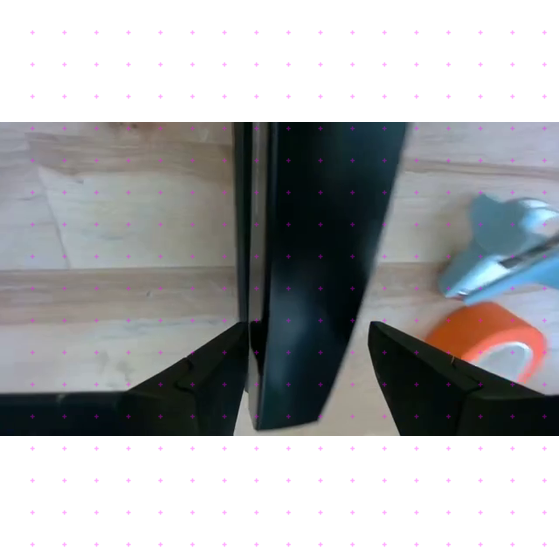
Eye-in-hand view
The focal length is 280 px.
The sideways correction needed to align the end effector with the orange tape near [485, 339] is 93 millimeters to the right.
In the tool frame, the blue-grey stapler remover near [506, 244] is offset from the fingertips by 82 millimeters to the right, 31 millimeters up and 17 millimeters forward.
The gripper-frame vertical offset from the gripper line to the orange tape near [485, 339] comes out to 21 millimeters down.
